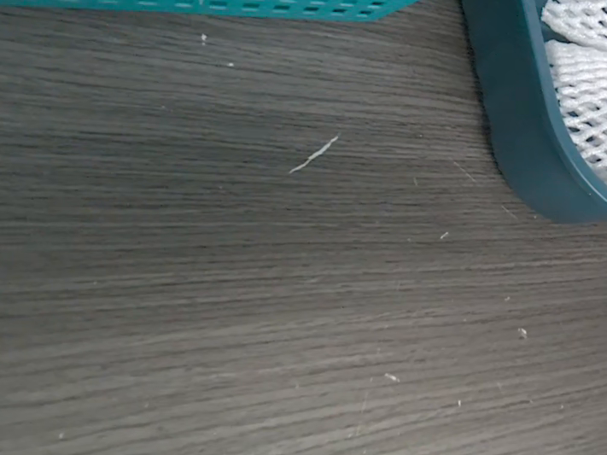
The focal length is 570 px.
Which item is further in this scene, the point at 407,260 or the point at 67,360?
the point at 407,260

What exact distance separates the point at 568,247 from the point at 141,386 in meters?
0.176

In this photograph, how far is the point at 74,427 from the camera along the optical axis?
206mm

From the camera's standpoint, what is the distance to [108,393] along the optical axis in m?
0.208

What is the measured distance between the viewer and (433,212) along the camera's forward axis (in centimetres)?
24.0

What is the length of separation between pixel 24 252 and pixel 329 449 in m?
0.112

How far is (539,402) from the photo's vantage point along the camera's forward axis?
235 millimetres

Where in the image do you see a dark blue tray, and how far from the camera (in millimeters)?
(511, 104), 216 millimeters

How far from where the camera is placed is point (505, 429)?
0.230 metres

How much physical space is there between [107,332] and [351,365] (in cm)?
7.8

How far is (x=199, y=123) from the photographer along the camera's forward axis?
22.8cm

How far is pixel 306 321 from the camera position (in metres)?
0.223

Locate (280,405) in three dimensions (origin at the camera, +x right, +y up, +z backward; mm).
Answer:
(-5, -57, -216)

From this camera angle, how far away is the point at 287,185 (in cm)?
23.0

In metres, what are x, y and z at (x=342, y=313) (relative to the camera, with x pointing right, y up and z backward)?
(0.016, -0.030, -0.226)

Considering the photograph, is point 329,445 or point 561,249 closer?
point 329,445

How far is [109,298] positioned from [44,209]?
0.032 metres

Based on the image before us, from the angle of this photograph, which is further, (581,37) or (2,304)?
(581,37)
